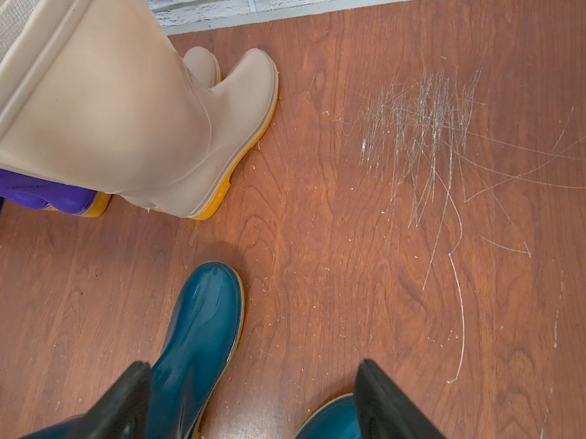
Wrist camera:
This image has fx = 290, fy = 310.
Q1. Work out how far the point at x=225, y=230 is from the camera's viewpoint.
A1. around 0.378 m

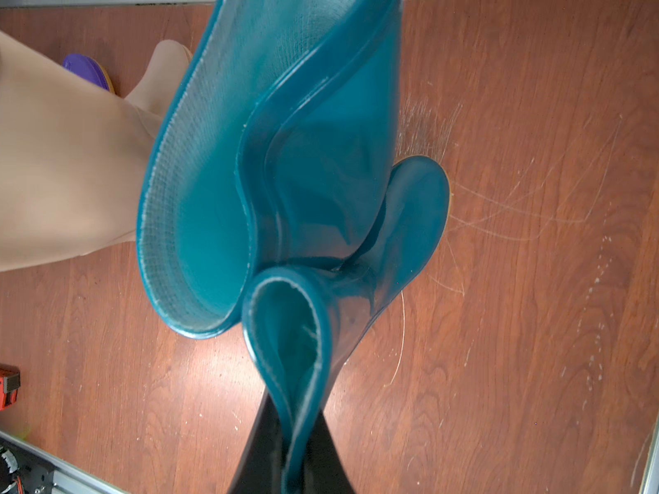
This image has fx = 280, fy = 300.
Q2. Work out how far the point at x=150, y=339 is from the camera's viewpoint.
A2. around 0.391 m

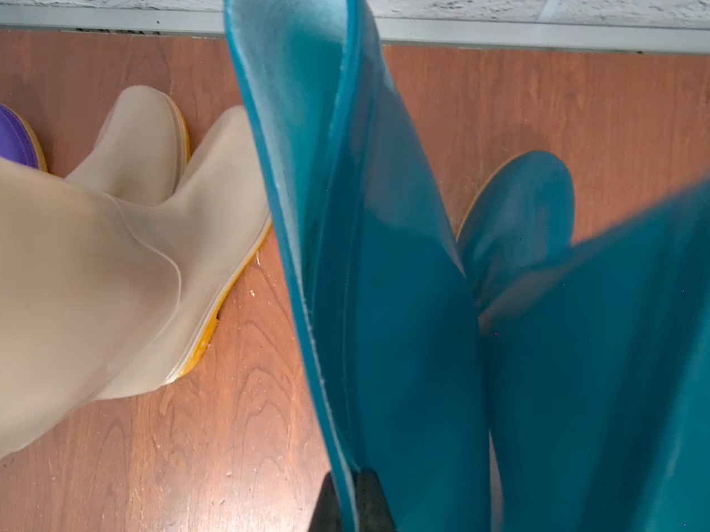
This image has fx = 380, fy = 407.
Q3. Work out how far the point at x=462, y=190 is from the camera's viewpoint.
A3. around 0.349 m

